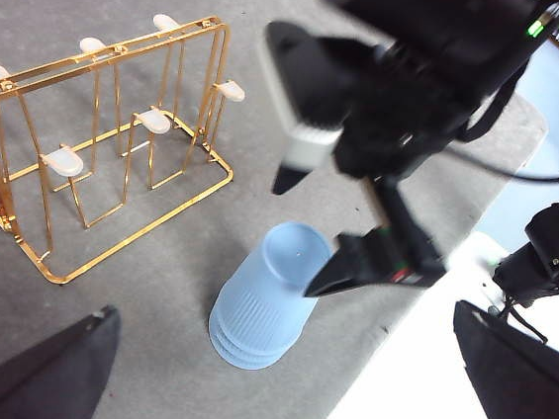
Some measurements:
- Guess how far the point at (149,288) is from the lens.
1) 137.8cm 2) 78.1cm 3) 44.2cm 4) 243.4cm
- 3
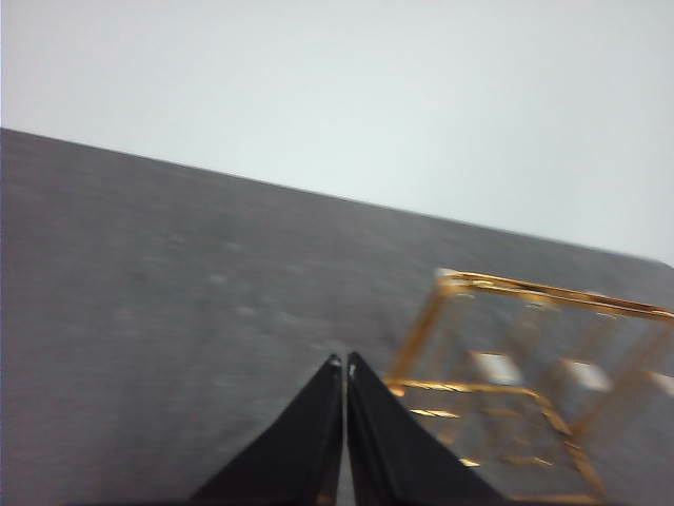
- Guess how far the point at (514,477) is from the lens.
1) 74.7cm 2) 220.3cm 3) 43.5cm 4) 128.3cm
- 3
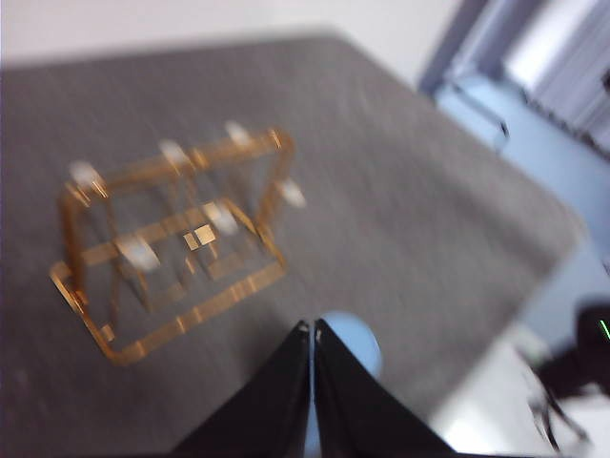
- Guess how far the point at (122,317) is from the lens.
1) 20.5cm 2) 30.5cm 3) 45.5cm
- 3
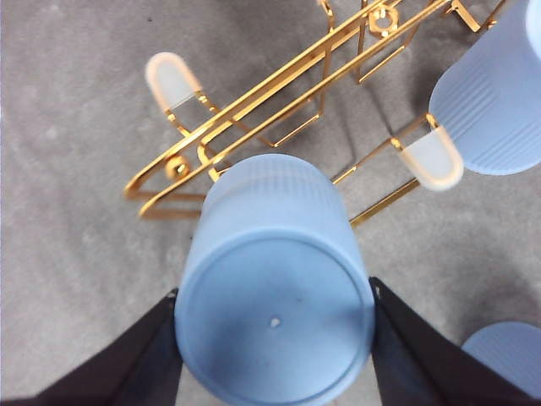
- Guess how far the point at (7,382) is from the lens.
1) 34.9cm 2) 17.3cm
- 1
